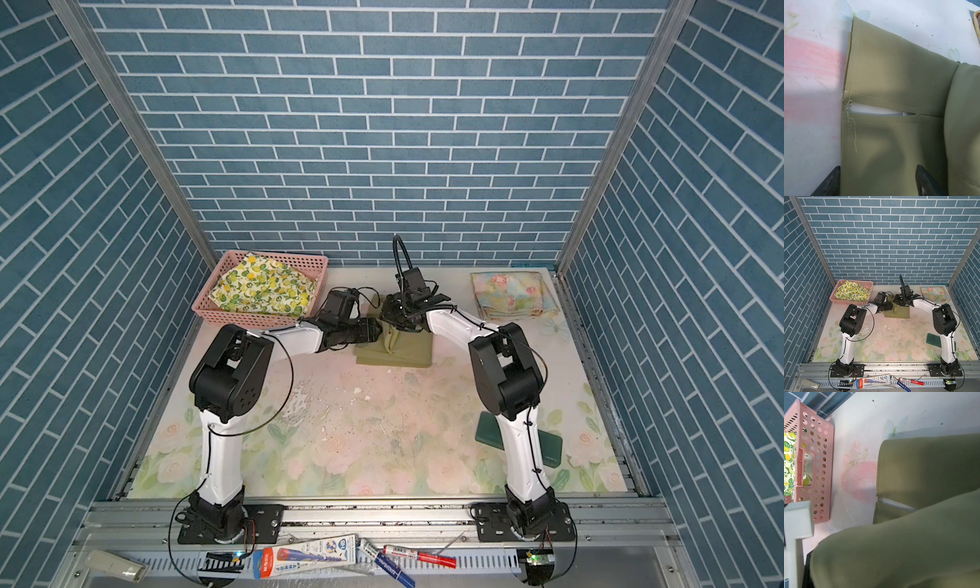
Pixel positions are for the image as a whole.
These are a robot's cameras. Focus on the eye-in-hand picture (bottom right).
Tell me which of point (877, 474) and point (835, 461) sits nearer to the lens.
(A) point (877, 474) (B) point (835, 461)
(A) point (877, 474)
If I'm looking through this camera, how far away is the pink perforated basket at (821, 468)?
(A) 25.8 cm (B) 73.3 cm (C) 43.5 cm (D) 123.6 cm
(A) 25.8 cm
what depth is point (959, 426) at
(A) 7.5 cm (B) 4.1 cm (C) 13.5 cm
(C) 13.5 cm
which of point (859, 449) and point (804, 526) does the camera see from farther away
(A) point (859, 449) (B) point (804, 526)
(A) point (859, 449)
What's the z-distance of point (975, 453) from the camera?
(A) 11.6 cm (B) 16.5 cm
(A) 11.6 cm
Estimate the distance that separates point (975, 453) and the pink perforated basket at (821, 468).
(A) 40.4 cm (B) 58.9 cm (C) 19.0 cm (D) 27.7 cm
(D) 27.7 cm
